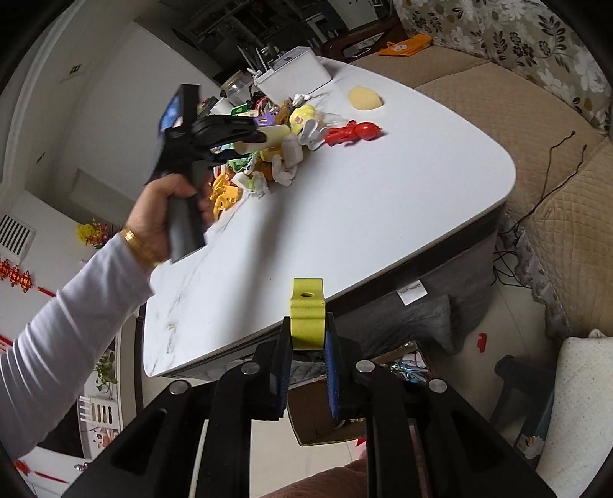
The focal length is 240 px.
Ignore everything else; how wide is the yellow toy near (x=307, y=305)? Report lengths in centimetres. Roughly 1.7 cm
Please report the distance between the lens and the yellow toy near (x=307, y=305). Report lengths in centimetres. Roughly 11.1 cm
